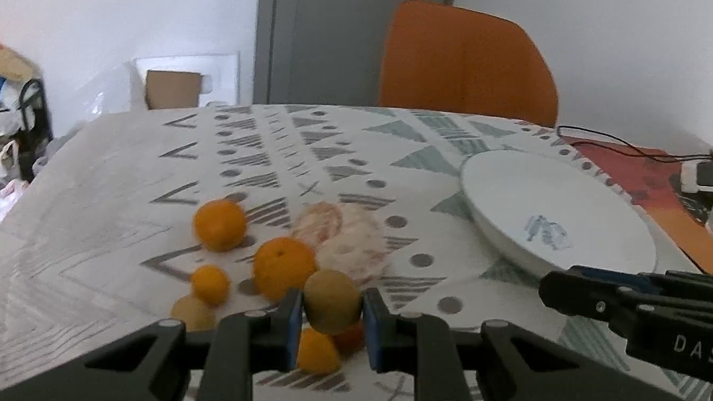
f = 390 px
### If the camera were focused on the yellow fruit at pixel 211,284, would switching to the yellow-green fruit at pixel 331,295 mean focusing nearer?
yes

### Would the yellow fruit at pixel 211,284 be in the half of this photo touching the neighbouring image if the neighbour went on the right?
no

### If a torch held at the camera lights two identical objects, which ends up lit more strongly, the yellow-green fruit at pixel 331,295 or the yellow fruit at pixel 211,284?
the yellow-green fruit

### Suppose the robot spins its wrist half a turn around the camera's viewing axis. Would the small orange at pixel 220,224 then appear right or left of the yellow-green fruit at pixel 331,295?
right

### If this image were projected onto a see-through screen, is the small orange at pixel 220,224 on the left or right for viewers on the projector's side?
left

